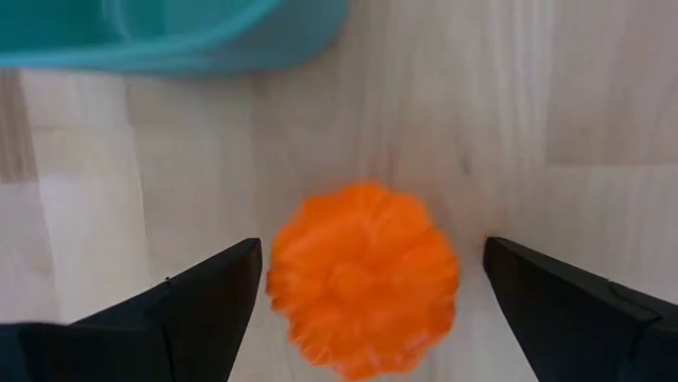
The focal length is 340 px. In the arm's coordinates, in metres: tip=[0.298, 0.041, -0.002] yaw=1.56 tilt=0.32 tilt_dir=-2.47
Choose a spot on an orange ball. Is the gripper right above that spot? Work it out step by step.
Orange ball: at (363, 278)
Spot straight below the gripper: (373, 250)
Error right in the image ≈ 0.000 m
Error up in the image ≈ 0.000 m
Image right, in the arm's axes = (cos(yaw), sin(yaw)) = (cos(1.56), sin(1.56)) = (0.011, 1.000)
Image up, in the arm's axes = (-sin(yaw), cos(yaw)) = (-1.000, 0.011)
Move = error right × image right + error up × image up = 0.000 × (0.011, 1.000) + 0.000 × (-1.000, 0.011) = (0.000, 0.000) m
Goal = tip + move = (0.298, 0.041) + (0.000, 0.000) = (0.298, 0.041) m
Distance to move = √(0.000² + 0.000²) = 0.000 m
Lined up (within 0.02 m)? 0.000 < 0.02, so yes
